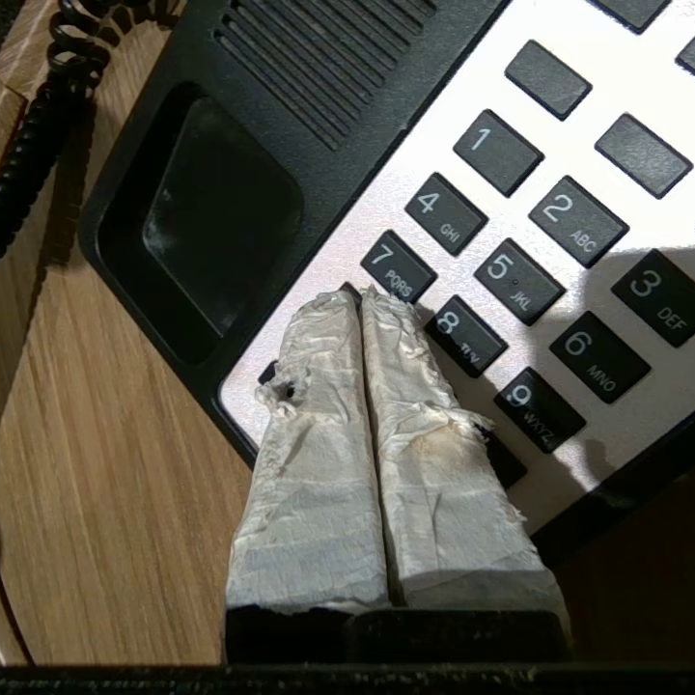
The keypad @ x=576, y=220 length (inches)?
0.6 in
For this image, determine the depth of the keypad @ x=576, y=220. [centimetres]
11.3 cm
